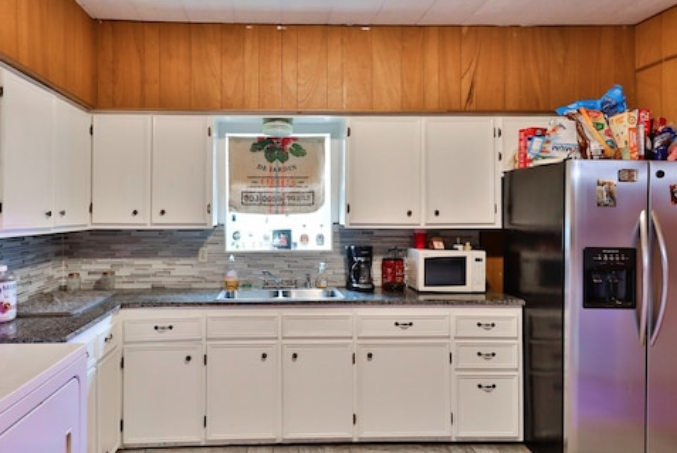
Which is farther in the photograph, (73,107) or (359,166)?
(359,166)

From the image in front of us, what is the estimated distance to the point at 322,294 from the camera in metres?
3.13

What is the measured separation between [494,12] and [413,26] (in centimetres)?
51

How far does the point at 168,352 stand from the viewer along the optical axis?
8.74 ft

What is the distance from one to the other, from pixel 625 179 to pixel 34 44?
3098 mm

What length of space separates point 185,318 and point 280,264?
31.9 inches

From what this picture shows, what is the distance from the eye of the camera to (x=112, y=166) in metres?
2.81

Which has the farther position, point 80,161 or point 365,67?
point 365,67

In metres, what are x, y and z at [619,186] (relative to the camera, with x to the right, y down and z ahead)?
(1.41, -0.21, 2.52)

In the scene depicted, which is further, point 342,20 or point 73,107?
point 342,20

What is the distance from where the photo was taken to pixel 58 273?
9.75ft

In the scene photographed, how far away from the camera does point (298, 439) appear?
2790 millimetres

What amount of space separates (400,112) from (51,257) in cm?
245

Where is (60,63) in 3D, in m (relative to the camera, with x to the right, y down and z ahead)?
(-1.60, -0.93, 2.51)

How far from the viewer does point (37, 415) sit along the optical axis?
1357 mm

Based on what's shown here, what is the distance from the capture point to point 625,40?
3.37 meters

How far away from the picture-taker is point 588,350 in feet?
8.40

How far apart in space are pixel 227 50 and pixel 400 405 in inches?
99.1

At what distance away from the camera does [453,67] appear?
3276mm

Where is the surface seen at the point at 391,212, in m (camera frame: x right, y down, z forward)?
(0.33, -0.10, 3.06)

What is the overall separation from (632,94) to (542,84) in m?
0.61
